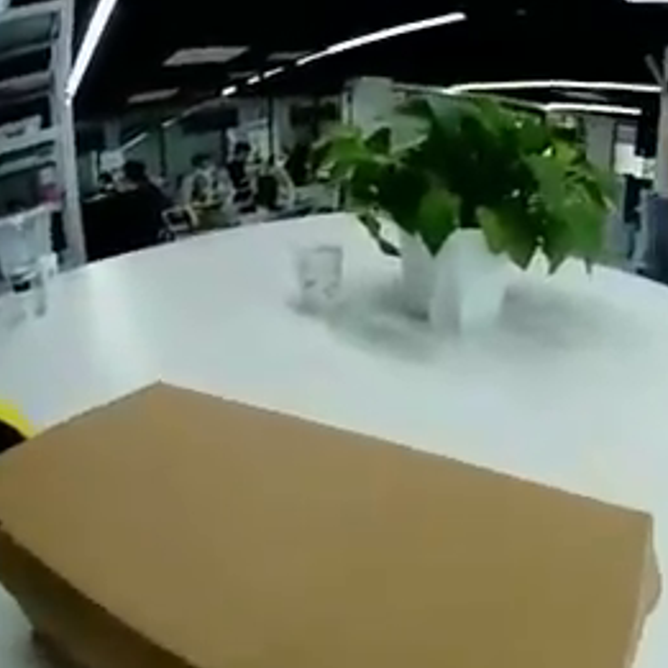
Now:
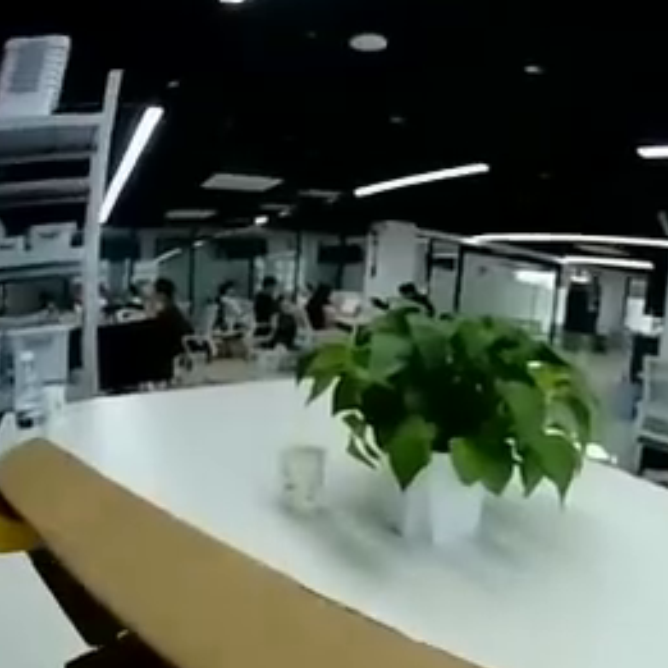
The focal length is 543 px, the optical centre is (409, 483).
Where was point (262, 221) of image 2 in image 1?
[230, 91]
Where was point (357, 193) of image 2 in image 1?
[328, 51]
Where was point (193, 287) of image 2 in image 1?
[165, 164]
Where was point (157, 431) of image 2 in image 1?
[159, 277]
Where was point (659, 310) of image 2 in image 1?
[650, 152]
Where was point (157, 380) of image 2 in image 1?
[144, 249]
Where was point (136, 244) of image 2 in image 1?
[101, 136]
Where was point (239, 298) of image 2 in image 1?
[213, 168]
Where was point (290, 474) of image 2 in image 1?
[308, 272]
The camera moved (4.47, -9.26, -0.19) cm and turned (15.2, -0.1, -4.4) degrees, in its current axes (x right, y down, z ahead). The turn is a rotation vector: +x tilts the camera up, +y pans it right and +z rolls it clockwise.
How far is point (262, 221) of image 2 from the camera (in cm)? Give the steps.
In image 1: (230, 91)
Lens distortion: too large to triangulate
Estimated depth ≈ 567.5 cm
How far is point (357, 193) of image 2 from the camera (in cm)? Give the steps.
In image 1: (328, 51)
Lens distortion: too large to triangulate
Estimated depth ≈ 555.0 cm
